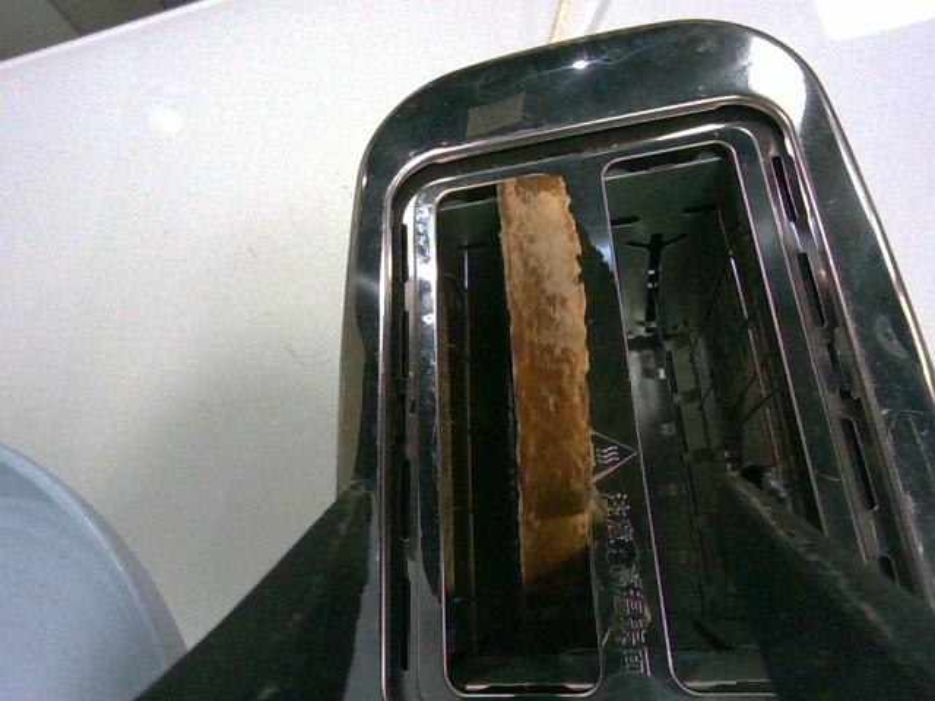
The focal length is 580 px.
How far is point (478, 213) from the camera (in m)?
0.19
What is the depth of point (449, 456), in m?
0.16
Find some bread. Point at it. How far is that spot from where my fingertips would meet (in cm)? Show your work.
Where the fingertips would meet: pixel (514, 488), depth ≈ 10.0 cm
Bread: pixel (541, 244), depth ≈ 14.0 cm
Forward = object depth − fingertip depth = 14.0 − 10.0 = 4.0 cm
Right of the fingertips ≈ 0.9 cm
Down from the fingertips ≈ -5.0 cm
Straight-line distance = √(forward² + right² + down²) = √(4.0² + 0.9² + (-5.0)²) = 6.5 cm
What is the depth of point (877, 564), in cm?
12.7
